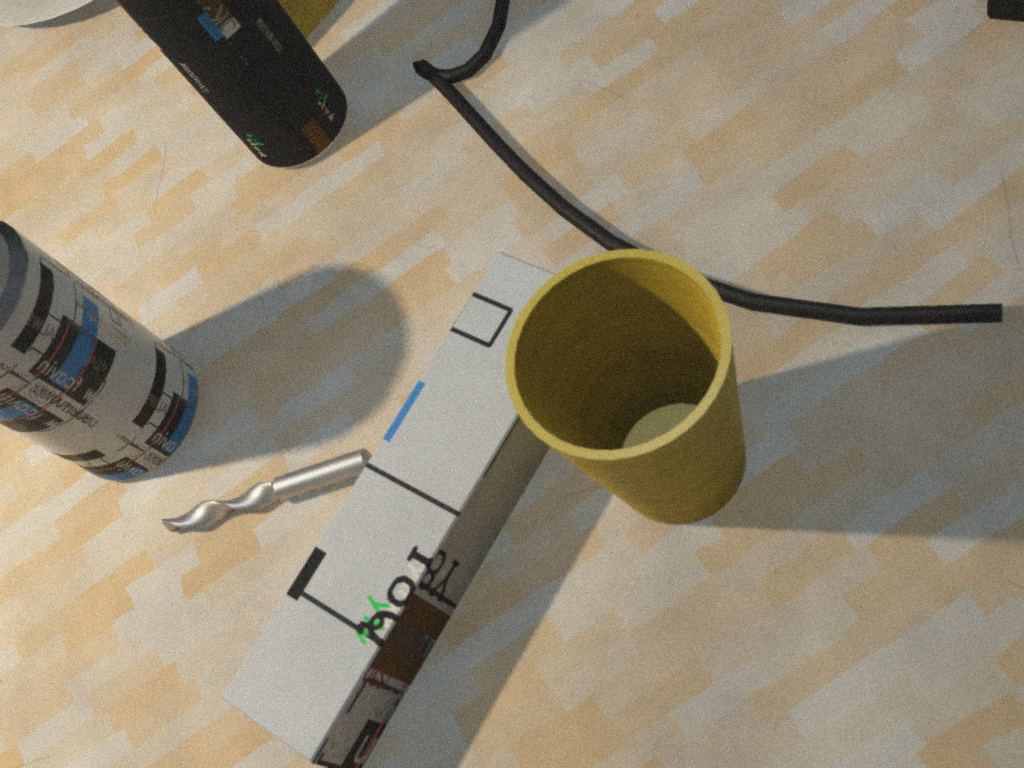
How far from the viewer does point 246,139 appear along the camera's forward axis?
551 mm

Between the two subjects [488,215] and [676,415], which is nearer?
[676,415]

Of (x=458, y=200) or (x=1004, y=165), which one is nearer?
(x=1004, y=165)

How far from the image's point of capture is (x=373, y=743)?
437 millimetres

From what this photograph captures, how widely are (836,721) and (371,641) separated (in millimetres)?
159

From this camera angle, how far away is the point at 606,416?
1.430ft

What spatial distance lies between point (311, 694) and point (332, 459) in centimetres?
10.5

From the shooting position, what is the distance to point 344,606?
1.394ft

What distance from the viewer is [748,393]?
1.471 feet

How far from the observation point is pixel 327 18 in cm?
60.6

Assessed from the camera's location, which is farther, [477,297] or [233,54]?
[233,54]

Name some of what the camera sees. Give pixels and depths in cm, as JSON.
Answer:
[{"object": "cup", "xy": [634, 381], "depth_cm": 43.5}]

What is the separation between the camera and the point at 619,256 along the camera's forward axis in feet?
1.232

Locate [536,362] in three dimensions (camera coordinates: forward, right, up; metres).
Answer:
(0.387, 0.008, 0.007)

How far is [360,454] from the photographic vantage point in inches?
18.93

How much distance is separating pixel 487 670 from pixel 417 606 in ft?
0.124

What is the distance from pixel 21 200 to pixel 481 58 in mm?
260

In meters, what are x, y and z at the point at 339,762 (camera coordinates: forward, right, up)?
(0.422, -0.061, -0.134)
